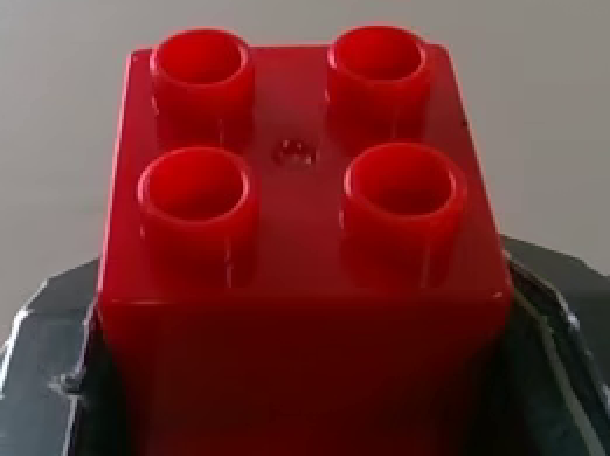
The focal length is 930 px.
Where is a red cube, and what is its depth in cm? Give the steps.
Pixel: (300, 249)
Opposite edges: (101, 277), (508, 277)
Size in the image = 508 - 101 = 407 px
True size: about 3.1 cm
Depth = focal length * true size / size in the image = 930 * 3.1 / 407 = 7.1 cm
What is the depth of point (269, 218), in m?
0.075
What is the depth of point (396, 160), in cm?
7.3
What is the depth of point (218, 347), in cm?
7.2
